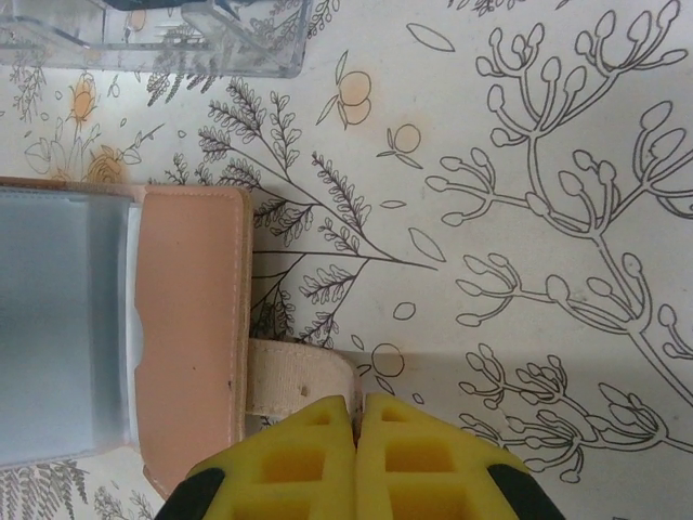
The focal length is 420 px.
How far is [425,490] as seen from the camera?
5.9 centimetres

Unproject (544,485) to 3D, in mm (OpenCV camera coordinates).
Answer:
(42, 48, 90)

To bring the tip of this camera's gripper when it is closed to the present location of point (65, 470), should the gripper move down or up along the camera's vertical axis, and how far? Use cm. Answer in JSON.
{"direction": "down", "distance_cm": 6.8}

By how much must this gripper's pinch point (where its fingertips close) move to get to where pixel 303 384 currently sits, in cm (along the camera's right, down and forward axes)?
(-1.4, -0.1, 2.4)

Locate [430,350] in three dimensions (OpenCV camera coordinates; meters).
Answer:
(0.019, 0.022, 0.101)

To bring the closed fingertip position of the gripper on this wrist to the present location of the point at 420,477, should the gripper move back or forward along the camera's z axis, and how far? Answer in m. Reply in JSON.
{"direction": "back", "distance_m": 0.033}

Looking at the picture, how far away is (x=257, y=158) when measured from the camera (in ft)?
0.416

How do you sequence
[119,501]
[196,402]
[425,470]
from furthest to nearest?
[119,501], [196,402], [425,470]

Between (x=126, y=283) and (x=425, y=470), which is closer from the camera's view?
(x=425, y=470)

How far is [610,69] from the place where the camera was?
0.258 feet

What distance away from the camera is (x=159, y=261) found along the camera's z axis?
0.426ft

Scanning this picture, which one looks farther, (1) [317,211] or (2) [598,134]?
(1) [317,211]

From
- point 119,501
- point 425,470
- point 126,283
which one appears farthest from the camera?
point 119,501

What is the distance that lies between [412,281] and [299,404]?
48mm

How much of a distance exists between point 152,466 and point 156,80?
0.438 ft

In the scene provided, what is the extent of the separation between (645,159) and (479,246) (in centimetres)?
3.4

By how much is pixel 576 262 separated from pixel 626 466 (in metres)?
0.041

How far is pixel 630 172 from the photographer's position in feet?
0.256

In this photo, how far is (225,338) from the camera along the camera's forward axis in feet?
0.372

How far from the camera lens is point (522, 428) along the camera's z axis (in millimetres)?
91

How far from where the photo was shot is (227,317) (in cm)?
11.2

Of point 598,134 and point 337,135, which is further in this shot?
point 337,135

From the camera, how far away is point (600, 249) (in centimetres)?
8.1

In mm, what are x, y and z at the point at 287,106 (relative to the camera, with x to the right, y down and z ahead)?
(-18, -43, 119)

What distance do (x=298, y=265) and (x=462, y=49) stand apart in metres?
0.069

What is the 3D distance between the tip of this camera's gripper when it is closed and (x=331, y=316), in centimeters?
3.1

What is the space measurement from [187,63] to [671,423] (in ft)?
0.528
